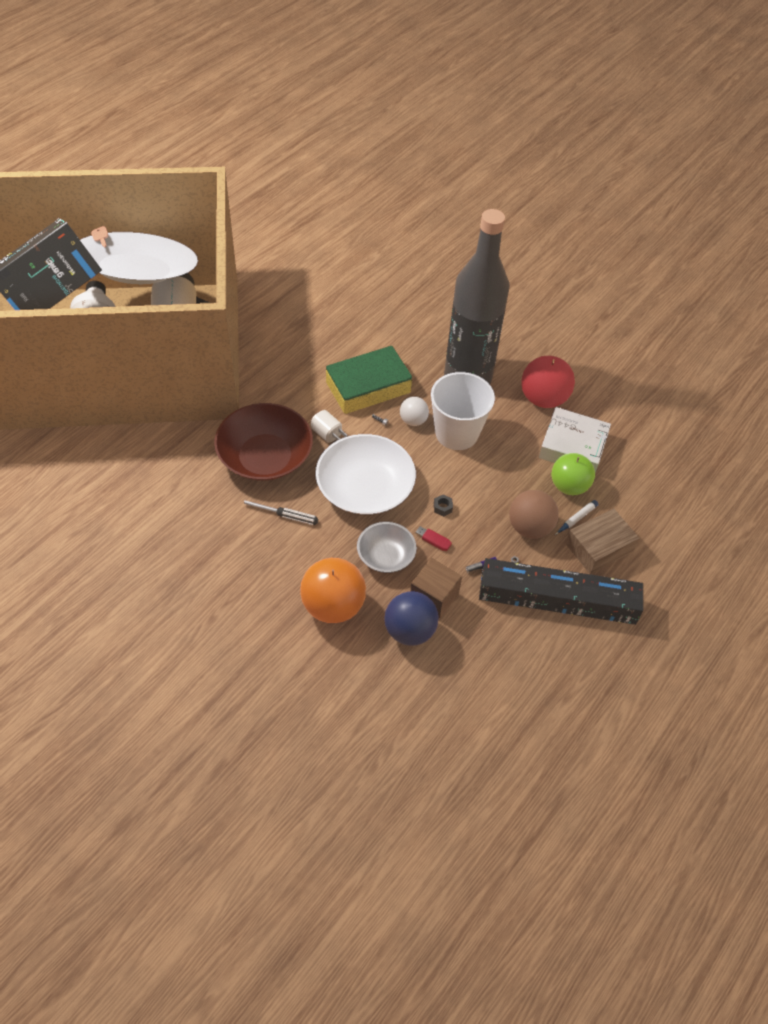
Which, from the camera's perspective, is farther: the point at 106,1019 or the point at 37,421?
the point at 37,421

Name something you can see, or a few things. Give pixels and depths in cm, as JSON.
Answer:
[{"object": "nut", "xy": [443, 500], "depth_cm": 137.9}]

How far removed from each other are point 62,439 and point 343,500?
423mm

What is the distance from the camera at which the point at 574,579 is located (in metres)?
1.277

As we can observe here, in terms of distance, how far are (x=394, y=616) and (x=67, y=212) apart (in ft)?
2.631

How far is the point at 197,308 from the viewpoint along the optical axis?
1.279 meters

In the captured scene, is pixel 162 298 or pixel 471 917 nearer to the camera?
pixel 471 917

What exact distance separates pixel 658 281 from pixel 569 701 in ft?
2.646

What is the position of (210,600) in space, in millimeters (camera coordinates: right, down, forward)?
(-227, 116, 1282)

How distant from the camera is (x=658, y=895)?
109.1 centimetres

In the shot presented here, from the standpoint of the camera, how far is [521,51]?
6.763 ft

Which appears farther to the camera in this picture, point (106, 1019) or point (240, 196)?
point (240, 196)

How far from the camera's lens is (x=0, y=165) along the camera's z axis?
1779 millimetres

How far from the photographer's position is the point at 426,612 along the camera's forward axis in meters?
1.212

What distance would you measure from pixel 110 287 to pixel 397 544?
0.674m

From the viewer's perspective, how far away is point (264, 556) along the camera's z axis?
4.344 feet

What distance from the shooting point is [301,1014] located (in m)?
1.009

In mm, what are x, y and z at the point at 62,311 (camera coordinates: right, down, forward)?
(-415, -259, 1266)
